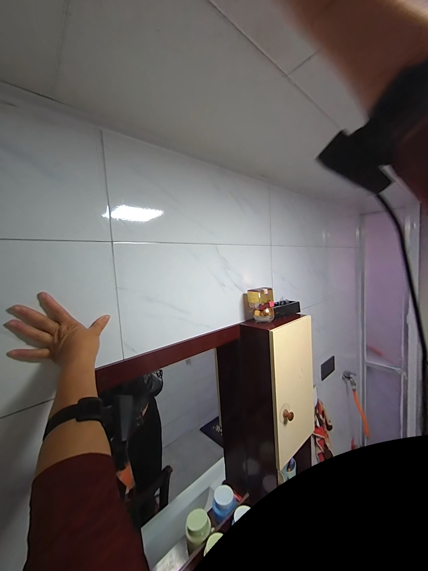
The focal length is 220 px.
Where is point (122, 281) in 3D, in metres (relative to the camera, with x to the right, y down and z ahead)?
(-0.208, -0.010, 0.493)

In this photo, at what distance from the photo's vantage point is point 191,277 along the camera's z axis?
0.631 m

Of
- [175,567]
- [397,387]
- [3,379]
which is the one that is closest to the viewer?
[3,379]

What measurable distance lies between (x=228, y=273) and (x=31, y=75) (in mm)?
584

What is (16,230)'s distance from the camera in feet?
1.251

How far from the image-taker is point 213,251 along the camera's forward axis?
67.2cm

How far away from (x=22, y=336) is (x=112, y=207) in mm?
297

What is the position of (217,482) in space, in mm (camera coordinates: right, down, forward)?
(23, 1176, 1300)

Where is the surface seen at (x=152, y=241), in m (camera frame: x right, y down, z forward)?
(-0.153, -0.111, 0.544)

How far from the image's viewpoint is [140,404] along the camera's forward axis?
0.949m

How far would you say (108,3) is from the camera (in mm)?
249

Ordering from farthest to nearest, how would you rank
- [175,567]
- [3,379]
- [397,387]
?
[397,387], [175,567], [3,379]

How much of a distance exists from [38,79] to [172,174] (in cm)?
27.6

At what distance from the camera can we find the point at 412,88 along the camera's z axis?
0.159 metres

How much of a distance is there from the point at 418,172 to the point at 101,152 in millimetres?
530

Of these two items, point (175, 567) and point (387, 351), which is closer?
point (175, 567)

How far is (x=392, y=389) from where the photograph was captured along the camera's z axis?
1566 mm

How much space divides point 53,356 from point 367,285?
75.27 inches

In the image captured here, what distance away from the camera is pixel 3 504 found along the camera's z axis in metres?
0.481

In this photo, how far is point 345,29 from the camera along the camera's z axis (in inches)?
6.53

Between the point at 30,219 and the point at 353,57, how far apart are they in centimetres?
50.3

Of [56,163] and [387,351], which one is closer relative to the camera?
[56,163]

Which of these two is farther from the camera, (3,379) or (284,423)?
(284,423)
